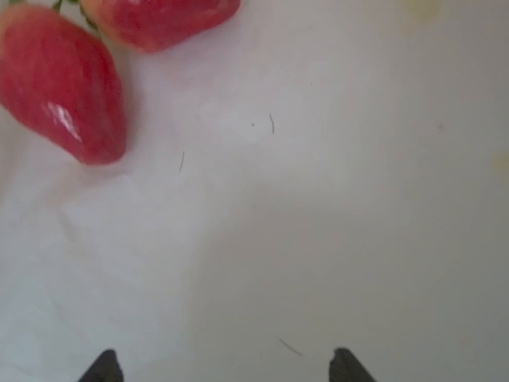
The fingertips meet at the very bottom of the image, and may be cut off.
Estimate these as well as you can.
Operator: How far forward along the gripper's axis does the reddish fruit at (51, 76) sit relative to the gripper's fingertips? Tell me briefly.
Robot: Approximately 8.2 cm.
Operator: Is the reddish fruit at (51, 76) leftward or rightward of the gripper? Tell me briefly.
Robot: Left, that's it.
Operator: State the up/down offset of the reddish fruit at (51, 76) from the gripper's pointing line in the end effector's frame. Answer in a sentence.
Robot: You need 5.7 cm up.
